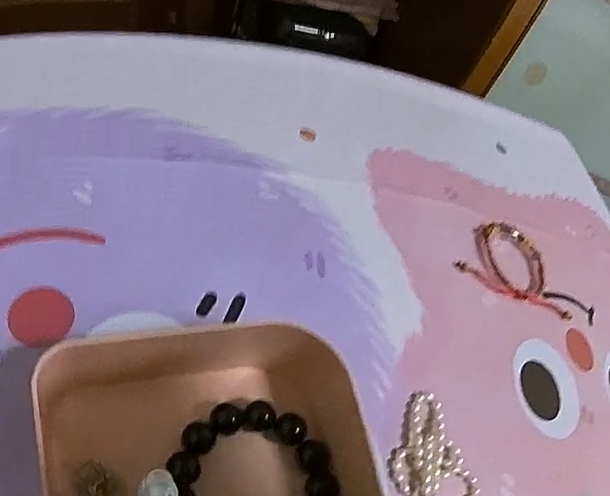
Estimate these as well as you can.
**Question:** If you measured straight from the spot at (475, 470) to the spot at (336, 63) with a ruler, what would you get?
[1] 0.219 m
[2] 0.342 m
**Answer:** [2]

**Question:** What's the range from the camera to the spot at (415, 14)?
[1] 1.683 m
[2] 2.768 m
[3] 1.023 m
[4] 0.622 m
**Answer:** [3]

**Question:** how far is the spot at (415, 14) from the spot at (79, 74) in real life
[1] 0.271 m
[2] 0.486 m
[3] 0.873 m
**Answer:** [3]

